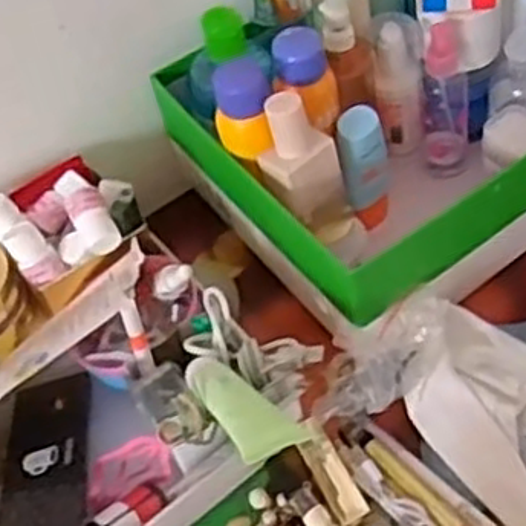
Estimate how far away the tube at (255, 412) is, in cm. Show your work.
Edges: (192, 360), (295, 445)
True size ~ 7.4 cm
Size in pixels = sqrt((295 - 192)**2 + (445 - 360)**2) = 134 px
Focal length ~ 930 px
Depth = focal length * true size / size in pixels = 930 * 7.4 / 134 = 51.4 cm
